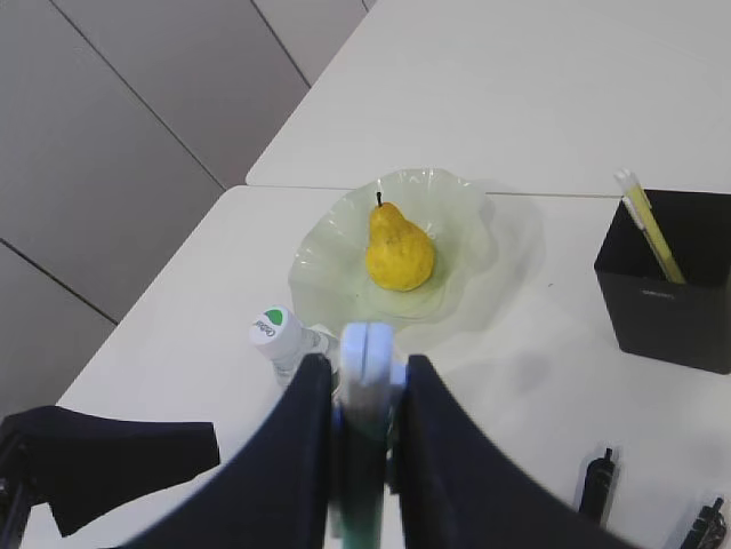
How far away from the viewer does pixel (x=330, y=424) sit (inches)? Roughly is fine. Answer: 4 inches
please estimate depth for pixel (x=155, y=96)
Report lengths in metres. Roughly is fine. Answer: 1.32 metres
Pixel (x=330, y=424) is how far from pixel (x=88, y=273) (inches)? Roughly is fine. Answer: 50 inches
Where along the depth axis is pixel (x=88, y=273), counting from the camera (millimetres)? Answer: 1228 millimetres
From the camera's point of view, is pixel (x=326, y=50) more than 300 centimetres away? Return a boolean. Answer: false
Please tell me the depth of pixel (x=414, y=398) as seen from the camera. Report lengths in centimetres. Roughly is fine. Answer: 10 centimetres
